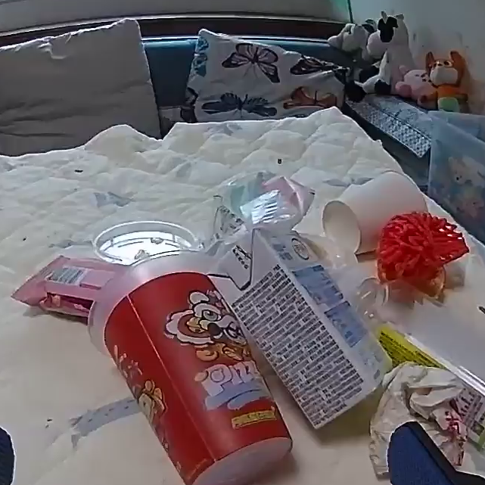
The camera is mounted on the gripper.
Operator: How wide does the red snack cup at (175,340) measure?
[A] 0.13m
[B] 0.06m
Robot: [B] 0.06m
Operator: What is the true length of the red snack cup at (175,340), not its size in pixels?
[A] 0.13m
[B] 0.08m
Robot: [A] 0.13m
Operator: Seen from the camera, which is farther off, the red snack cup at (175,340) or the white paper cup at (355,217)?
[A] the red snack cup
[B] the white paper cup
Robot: [B] the white paper cup
